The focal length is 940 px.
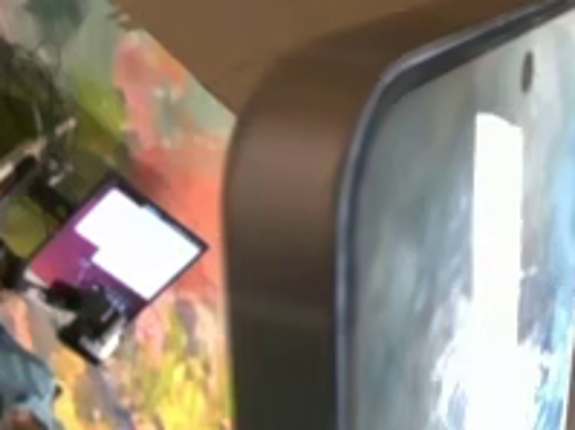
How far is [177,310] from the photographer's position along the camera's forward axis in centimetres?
280.7

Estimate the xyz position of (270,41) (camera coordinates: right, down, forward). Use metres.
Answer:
(-0.012, -0.170, 0.956)

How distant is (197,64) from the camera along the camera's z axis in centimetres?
98.9

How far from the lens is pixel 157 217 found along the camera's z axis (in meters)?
2.56

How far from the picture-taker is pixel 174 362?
9.388 ft

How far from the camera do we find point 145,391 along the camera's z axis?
2897mm

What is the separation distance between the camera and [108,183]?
255.6cm

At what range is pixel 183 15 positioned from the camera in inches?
38.21

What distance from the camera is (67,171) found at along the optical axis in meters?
2.54

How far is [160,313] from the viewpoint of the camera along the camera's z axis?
9.227ft
